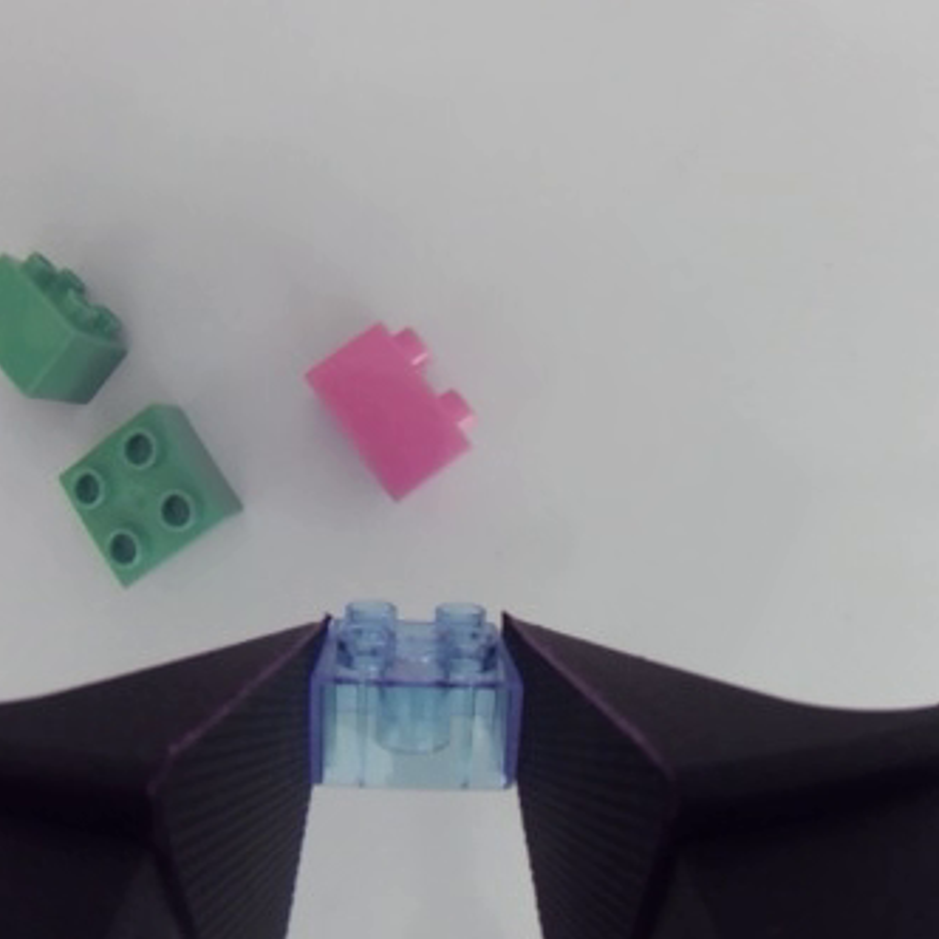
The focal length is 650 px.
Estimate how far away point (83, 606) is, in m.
0.154
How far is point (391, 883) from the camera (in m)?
0.161
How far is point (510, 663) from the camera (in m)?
0.094
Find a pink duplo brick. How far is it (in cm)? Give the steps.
Position in the image: (403, 420)
Endpoints: (351, 343), (440, 467)
Span in pixels = √((440 - 351)² + (467 - 343)²) = 153 px
Actual span ≈ 3.0 cm
Distance = focal length × actual span / span in pixels = 650 × 3.0 / 153 = 12.7 cm
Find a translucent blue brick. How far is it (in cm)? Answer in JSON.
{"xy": [414, 680], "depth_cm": 8.9}
